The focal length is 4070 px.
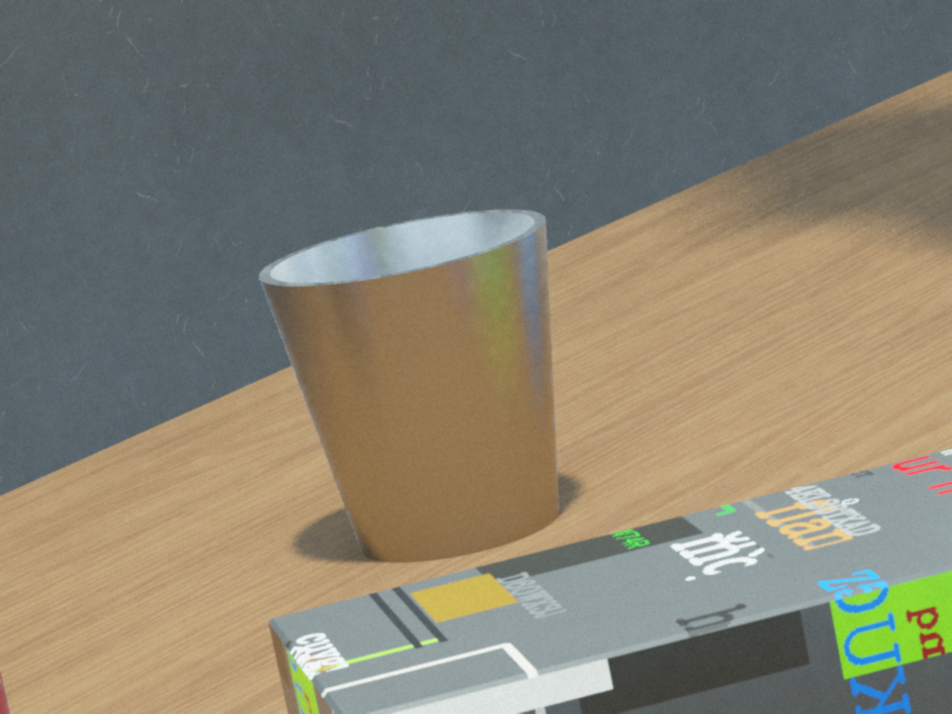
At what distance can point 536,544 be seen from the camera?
102.0 cm

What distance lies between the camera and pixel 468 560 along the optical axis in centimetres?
101.8

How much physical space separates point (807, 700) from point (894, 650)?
0.65 inches

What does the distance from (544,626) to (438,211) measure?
0.84 m

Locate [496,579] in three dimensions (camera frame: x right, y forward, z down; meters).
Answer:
(0.004, 0.710, 0.039)

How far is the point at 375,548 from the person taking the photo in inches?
40.70

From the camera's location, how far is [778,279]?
1.28 meters

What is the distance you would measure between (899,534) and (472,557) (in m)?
0.34

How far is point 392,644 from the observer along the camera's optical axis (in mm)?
682

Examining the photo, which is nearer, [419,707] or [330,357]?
[419,707]

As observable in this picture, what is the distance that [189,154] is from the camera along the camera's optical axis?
55.35 inches

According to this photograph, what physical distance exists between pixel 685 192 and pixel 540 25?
12.9 centimetres

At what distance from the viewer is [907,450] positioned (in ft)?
3.41

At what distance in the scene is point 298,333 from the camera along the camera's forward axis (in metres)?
1.02

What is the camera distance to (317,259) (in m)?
1.06

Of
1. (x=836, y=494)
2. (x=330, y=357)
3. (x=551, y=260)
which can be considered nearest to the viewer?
(x=836, y=494)

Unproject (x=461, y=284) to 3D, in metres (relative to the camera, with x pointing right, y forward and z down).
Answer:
(-0.004, 1.002, -0.018)

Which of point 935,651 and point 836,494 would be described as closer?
point 935,651

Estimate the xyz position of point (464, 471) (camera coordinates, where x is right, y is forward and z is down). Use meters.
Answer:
(-0.003, 1.016, 0.029)

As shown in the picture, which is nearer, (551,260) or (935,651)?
(935,651)

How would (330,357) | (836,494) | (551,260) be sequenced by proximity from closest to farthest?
(836,494) → (330,357) → (551,260)

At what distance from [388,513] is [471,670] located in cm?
36.8

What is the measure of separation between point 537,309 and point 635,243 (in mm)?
371
